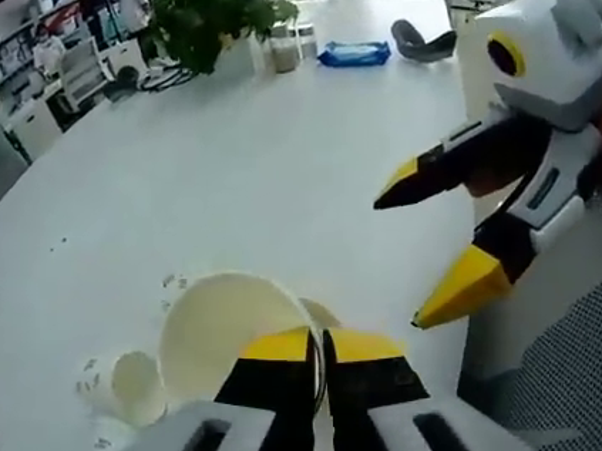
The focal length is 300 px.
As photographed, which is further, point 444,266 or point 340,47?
point 340,47

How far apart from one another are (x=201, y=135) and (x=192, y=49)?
256 millimetres

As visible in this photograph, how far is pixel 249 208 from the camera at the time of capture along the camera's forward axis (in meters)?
0.38

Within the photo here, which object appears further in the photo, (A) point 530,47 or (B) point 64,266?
(B) point 64,266

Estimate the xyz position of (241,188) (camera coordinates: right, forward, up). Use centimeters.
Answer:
(-8.3, 41.0, 5.0)

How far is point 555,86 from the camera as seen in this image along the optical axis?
0.308ft

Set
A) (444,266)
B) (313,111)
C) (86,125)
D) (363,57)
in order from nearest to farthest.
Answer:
(444,266)
(313,111)
(363,57)
(86,125)

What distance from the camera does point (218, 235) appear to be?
362 mm

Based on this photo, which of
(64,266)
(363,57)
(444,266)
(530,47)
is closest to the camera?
(530,47)

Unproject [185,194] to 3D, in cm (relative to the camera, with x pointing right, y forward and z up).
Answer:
(-17.2, 42.3, 4.3)

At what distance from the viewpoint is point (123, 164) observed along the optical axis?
1.709 feet

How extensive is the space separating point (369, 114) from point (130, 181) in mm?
442

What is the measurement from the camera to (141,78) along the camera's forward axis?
884 mm

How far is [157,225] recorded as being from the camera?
1.286ft

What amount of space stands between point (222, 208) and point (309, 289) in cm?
17.0

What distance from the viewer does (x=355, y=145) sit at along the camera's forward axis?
1.406 feet

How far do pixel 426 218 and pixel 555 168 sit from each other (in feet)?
0.70

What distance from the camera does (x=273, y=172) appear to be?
41.9 cm

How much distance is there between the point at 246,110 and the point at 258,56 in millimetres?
341

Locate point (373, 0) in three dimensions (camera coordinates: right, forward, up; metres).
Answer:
(0.381, 1.252, 1.197)

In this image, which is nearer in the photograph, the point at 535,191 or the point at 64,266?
the point at 535,191

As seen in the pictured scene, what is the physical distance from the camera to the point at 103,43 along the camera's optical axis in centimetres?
255.4

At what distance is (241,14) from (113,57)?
2583mm
